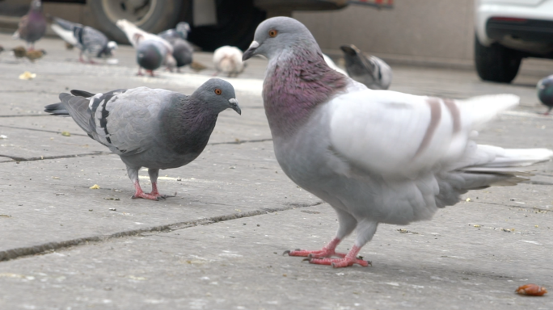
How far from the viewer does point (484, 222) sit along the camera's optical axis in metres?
3.29

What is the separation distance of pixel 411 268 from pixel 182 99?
132cm

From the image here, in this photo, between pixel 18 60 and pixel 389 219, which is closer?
pixel 389 219

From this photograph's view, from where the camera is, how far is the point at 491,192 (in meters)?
4.08

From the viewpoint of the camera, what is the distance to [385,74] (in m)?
7.77

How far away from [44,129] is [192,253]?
8.72ft

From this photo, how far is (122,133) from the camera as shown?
3.44m

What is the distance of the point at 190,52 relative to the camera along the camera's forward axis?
9.98 meters

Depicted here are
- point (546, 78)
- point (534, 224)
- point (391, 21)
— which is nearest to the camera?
point (534, 224)

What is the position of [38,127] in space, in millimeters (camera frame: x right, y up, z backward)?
(-1416, 166, -4855)

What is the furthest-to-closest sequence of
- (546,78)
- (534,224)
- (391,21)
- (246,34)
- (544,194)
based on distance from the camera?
1. (391,21)
2. (246,34)
3. (546,78)
4. (544,194)
5. (534,224)

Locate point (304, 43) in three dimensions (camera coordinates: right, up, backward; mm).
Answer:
(88, 352, -2584)

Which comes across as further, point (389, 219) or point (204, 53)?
point (204, 53)

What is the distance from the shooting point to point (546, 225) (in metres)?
3.30

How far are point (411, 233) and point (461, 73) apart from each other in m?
12.6

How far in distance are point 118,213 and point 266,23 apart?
87 centimetres

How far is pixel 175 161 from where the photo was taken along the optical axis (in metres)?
3.39

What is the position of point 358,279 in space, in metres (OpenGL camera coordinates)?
(0.24, -0.36, -2.38)

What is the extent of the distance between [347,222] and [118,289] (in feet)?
3.02

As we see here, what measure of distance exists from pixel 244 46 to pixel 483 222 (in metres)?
11.5

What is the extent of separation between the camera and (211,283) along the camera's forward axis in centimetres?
213

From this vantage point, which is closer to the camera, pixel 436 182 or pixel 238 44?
pixel 436 182

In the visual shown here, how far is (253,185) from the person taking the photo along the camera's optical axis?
373 cm
